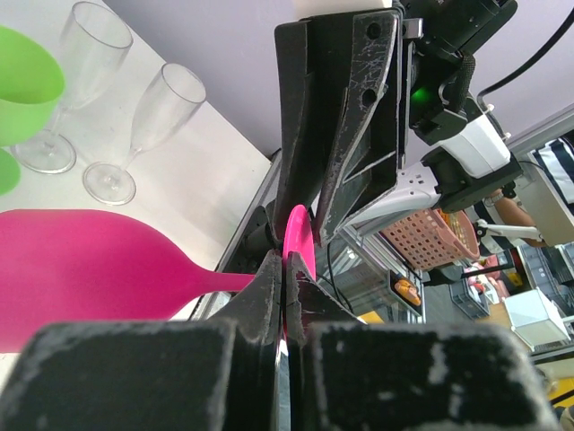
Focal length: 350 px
- How far back from the lens is the surface at (300, 35)? Report lengths in millimeters.
= 192
- Tell me the distance between the camera and the surface at (360, 313). Report lengths in millimeters.
= 758
- I'd like to know the distance between the surface at (449, 231) and the surface at (360, 313). Report lengths in millimeters.
= 350
- Who is nearer to the camera, the surface at (141, 188) or the surface at (67, 312)?
= surface at (67, 312)
- How far away does the surface at (449, 231) sit from the point where this was shot? Report lengths in millimeters.
= 909
- Which is nearer to the camera, would you say: the surface at (215, 263) or the surface at (413, 218)?
= surface at (215, 263)
